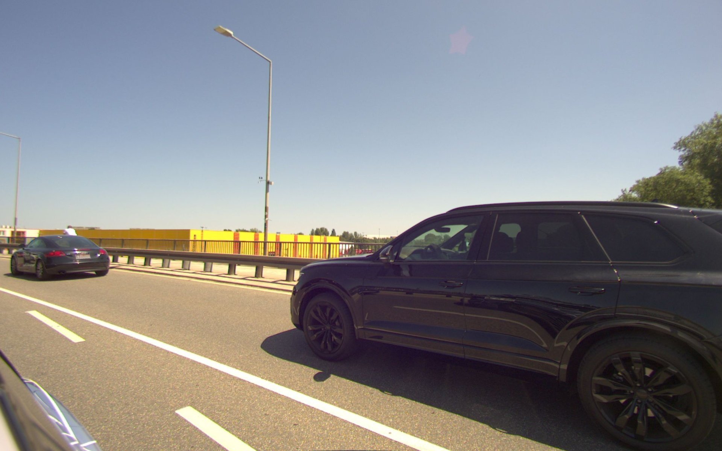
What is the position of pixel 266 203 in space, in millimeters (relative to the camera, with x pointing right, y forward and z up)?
(-3647, 15430, 851)

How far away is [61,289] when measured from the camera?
954 centimetres

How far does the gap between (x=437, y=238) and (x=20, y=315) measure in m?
7.44

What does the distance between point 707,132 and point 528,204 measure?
88118mm

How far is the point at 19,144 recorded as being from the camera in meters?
28.8

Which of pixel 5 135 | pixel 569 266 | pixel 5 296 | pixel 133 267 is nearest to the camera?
pixel 569 266

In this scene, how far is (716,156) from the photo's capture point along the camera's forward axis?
213 ft

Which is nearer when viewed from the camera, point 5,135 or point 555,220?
point 555,220

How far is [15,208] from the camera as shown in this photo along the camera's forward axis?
28.6 m

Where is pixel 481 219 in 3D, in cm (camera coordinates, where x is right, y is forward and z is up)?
(117, 348, 5)

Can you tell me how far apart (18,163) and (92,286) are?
27125mm

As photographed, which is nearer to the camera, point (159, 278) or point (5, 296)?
point (5, 296)

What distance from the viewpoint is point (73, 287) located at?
32.4 ft

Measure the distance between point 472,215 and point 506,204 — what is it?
336mm

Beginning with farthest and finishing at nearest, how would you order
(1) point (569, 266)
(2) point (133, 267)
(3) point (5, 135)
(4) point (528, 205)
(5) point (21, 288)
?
(3) point (5, 135)
(2) point (133, 267)
(5) point (21, 288)
(4) point (528, 205)
(1) point (569, 266)

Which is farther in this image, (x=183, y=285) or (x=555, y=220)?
(x=183, y=285)

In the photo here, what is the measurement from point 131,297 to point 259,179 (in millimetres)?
8085

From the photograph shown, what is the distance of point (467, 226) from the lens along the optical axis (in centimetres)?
347

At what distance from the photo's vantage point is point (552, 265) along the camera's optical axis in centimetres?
288

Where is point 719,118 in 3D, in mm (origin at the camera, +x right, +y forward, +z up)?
(61901, 63705, 17390)

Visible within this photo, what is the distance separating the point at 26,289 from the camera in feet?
31.4

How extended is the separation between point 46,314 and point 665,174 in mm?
82131

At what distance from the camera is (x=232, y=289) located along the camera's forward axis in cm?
969
